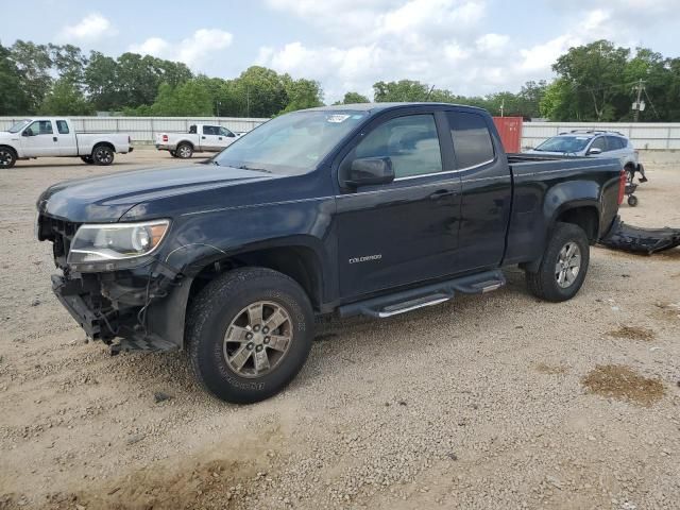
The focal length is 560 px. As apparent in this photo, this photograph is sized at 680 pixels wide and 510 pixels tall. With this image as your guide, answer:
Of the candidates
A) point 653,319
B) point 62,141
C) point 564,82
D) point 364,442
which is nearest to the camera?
point 364,442

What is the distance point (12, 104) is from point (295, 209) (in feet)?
232

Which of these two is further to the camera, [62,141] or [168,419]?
[62,141]

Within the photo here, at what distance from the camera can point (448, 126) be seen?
464 centimetres

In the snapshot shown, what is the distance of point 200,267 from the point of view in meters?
3.29

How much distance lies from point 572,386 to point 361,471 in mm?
1793

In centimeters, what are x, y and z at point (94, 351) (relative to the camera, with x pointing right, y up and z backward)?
(-191, -75, -434)

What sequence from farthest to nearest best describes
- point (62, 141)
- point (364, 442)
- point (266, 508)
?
point (62, 141) > point (364, 442) > point (266, 508)

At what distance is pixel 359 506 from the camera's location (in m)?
2.69

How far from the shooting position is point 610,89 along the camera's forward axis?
239 ft

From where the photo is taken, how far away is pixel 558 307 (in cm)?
556

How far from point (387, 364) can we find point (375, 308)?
0.46m

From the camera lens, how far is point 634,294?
6027 millimetres

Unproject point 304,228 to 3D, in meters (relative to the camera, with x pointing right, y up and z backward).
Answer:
(-0.23, 0.17, -3.63)

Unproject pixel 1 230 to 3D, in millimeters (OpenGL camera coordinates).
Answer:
(-5312, 392, -8797)

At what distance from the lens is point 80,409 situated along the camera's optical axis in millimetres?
3531

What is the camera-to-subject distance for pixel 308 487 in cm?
282

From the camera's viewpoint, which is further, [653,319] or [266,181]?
[653,319]

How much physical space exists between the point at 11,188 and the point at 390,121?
12980 millimetres

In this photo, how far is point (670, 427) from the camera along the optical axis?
11.0 ft

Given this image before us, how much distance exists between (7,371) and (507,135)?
967 inches

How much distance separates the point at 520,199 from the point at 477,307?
118cm

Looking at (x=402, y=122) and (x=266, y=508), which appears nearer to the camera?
(x=266, y=508)
